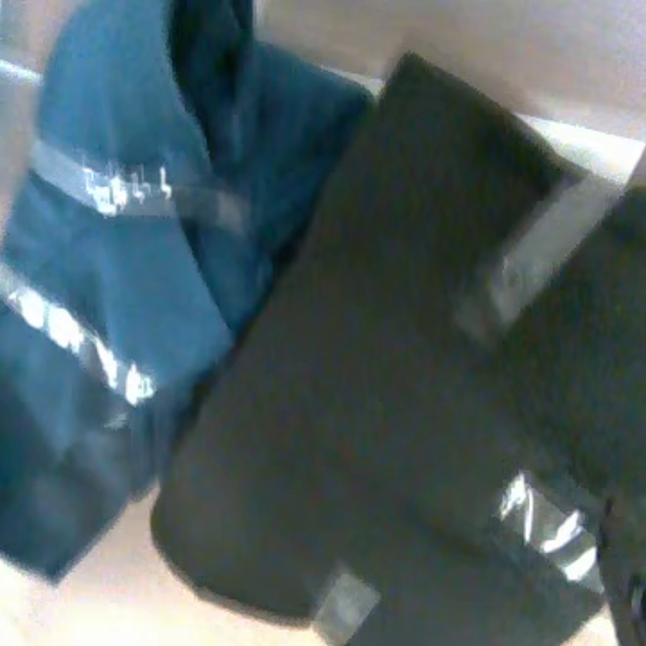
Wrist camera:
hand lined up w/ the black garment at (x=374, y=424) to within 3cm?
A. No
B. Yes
A. No
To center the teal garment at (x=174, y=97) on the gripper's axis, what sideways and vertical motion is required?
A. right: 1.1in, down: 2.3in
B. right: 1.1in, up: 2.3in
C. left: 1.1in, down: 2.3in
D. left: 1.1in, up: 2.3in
D. left: 1.1in, up: 2.3in
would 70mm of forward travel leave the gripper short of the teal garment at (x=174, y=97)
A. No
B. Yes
B. Yes
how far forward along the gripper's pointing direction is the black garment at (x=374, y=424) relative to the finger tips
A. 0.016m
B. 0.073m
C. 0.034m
B. 0.073m
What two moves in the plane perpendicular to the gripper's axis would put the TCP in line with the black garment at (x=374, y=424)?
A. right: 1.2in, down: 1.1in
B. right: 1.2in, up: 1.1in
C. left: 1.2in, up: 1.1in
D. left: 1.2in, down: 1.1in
A. right: 1.2in, down: 1.1in
